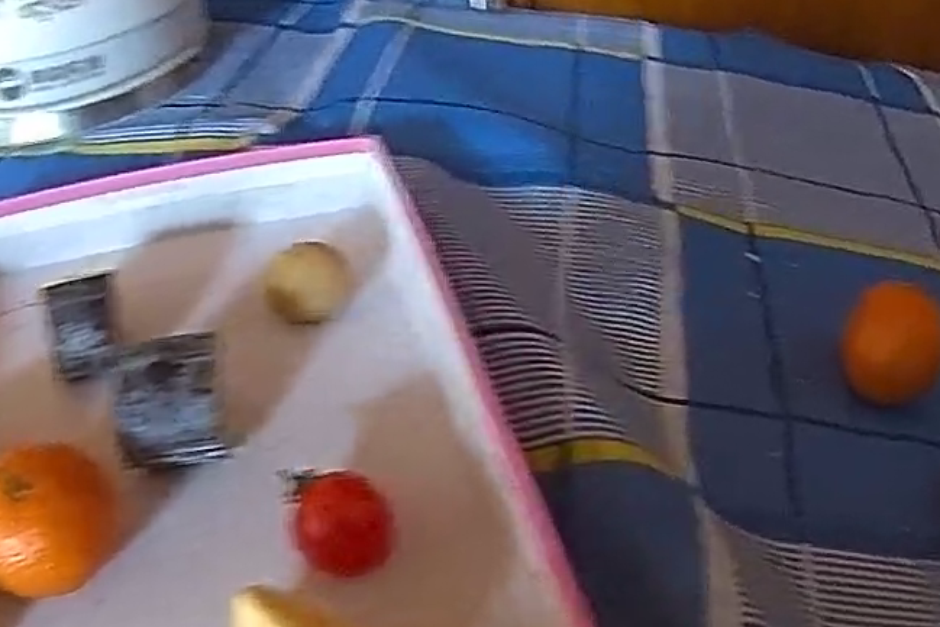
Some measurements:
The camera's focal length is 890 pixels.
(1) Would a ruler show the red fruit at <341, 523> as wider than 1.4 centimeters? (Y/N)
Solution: Y.
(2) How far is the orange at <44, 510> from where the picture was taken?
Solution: The depth of the orange at <44, 510> is 19.1 centimeters.
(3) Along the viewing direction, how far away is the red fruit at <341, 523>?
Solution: In camera coordinates, the red fruit at <341, 523> has a depth of 20.9 centimeters.
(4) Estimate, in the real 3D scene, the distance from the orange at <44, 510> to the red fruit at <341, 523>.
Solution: From the orange at <44, 510> to the red fruit at <341, 523> it is 7.2 centimeters.
